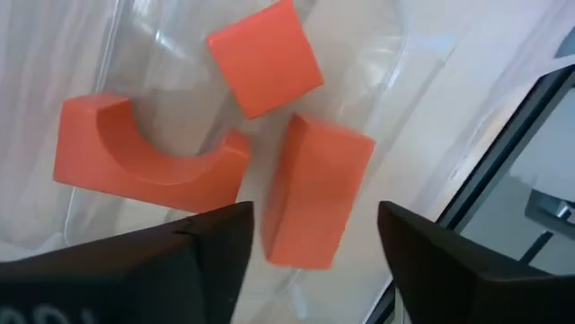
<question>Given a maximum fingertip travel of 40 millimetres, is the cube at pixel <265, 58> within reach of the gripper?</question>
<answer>No</answer>
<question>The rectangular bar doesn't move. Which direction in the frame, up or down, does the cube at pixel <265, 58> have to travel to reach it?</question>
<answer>down</answer>
